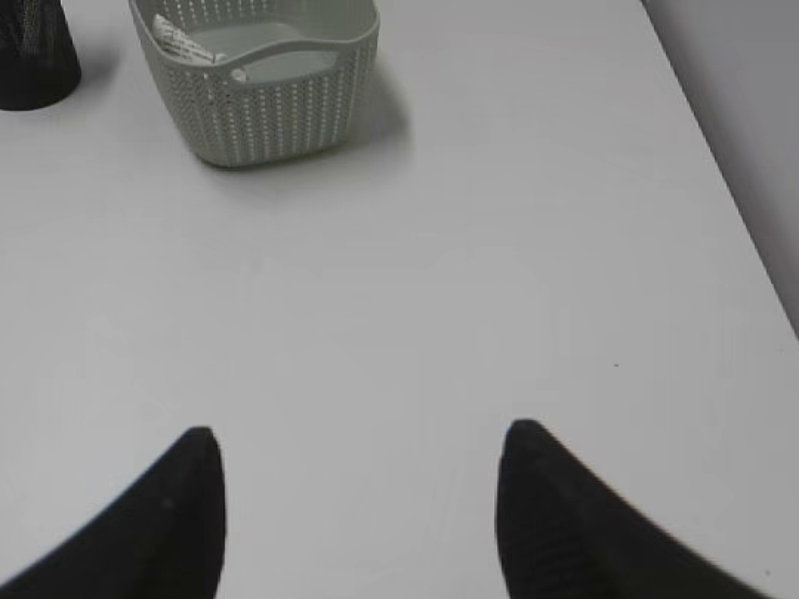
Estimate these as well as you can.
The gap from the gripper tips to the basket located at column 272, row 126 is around 383 mm.
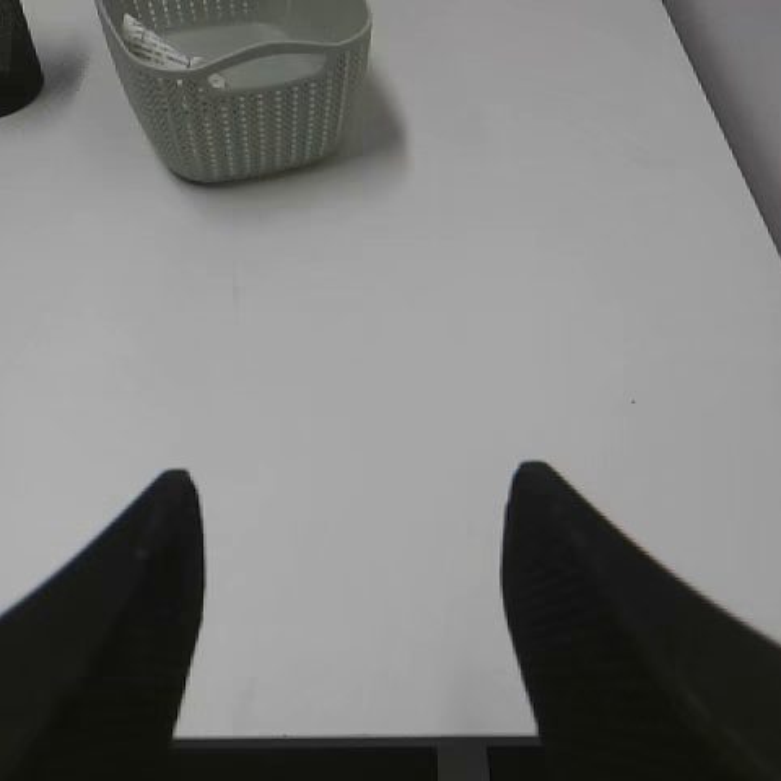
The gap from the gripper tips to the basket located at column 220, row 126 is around 375 mm.
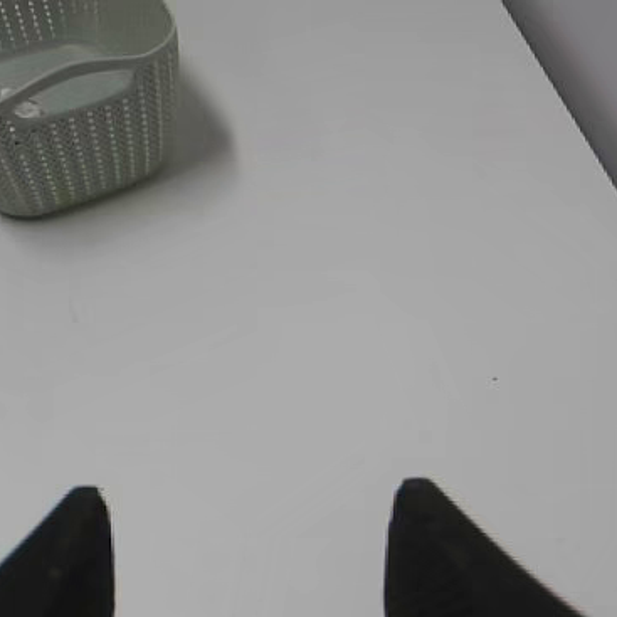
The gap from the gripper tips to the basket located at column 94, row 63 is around 378 mm.
